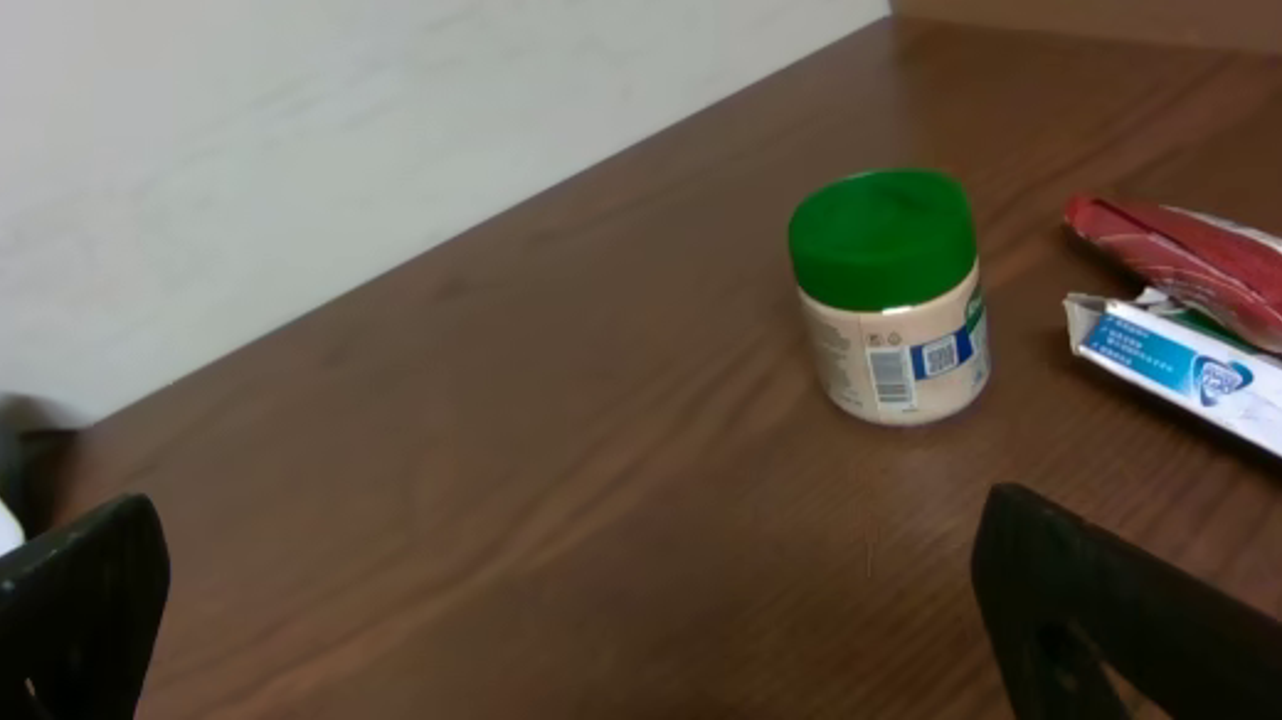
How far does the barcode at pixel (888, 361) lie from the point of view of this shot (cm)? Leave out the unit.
29.9
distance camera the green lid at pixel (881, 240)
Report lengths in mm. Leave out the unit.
288
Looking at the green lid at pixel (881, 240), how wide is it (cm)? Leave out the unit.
6.2
